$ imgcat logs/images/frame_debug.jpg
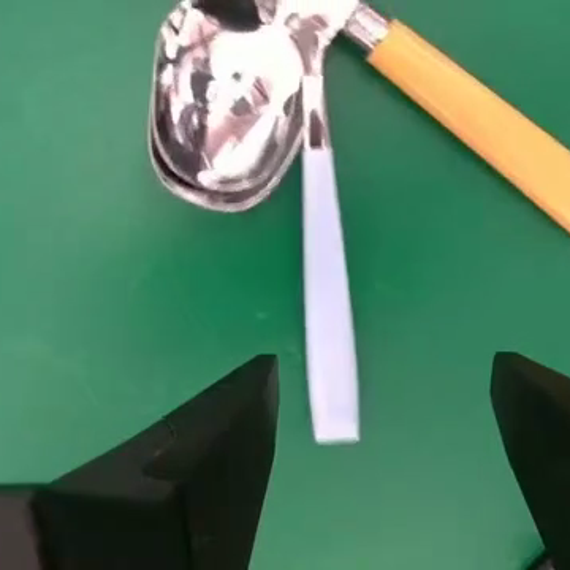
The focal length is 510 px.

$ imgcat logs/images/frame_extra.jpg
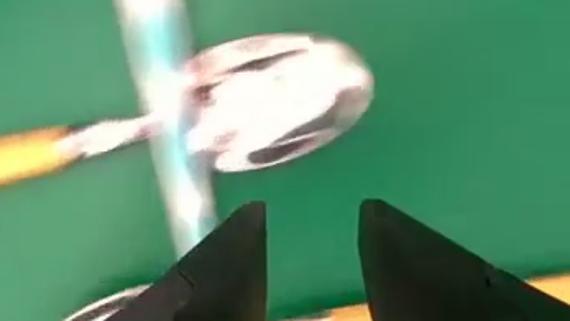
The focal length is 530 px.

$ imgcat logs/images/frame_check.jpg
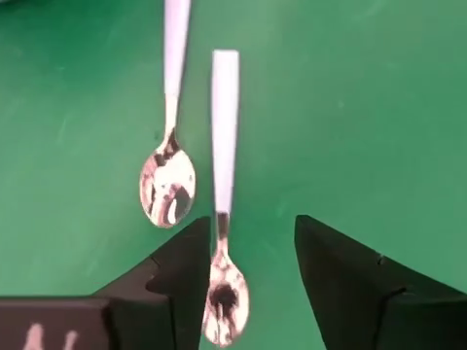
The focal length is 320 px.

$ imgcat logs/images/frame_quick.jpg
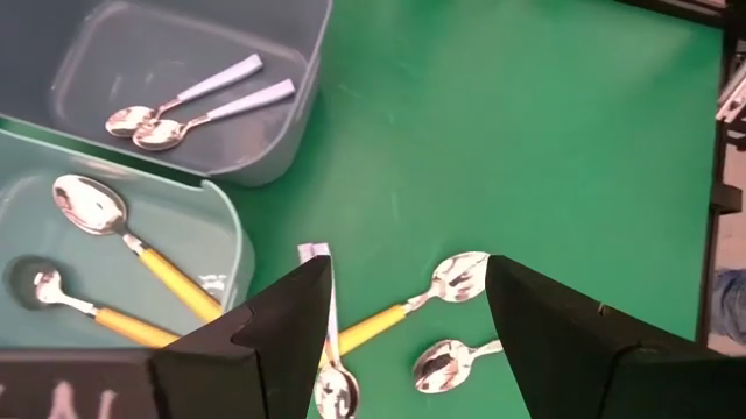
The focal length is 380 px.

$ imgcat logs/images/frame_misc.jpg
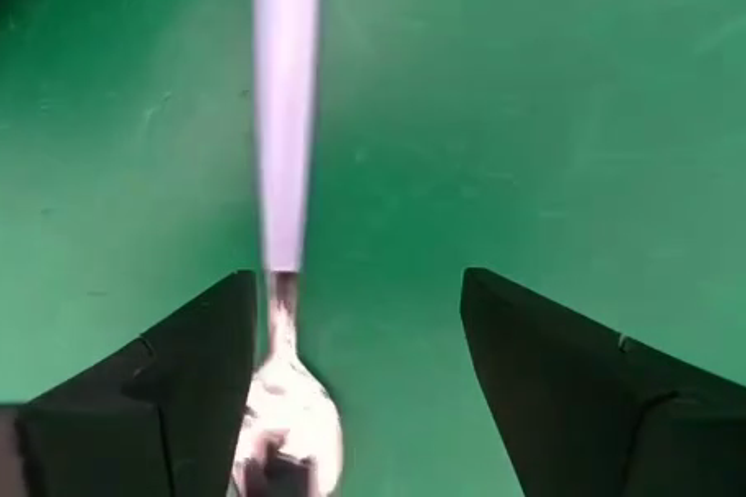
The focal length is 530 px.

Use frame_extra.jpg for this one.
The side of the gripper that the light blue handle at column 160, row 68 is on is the left.
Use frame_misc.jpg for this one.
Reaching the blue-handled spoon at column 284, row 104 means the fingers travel 2 cm to the left, 4 cm up and 3 cm forward.
